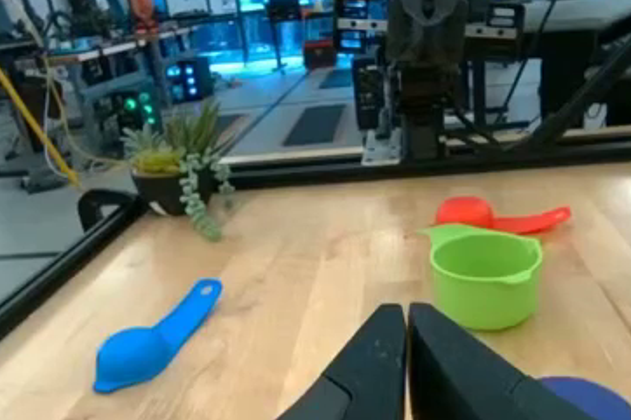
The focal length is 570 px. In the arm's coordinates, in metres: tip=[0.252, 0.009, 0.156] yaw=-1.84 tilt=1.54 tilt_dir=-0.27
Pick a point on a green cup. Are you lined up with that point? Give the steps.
Green cup: at (483, 260)
Where the gripper would land if lowered straight down: below the image
Gap right in the image ≈ 0.078 m
Gap up in the image ≈ 0.305 m
Image right, in the arm's axes = (cos(yaw), sin(yaw)) = (cos(-1.84), sin(-1.84)) = (-0.266, -0.964)
Image up, in the arm's axes = (-sin(yaw), cos(yaw)) = (0.964, -0.266)
Move = gap right * image right + gap up * image up = 0.078 * (-0.266, -0.964) + 0.305 * (0.964, -0.266) = (0.273, -0.156) m
New position = tip + move = (0.252, 0.009) + (0.273, -0.156) = (0.525, -0.147) m
Distance to move = sqrt(0.273^2 + (-0.156)^2) = 0.314 m
Lined up (within 0.02 m)? 0.314 >= 0.02, so no
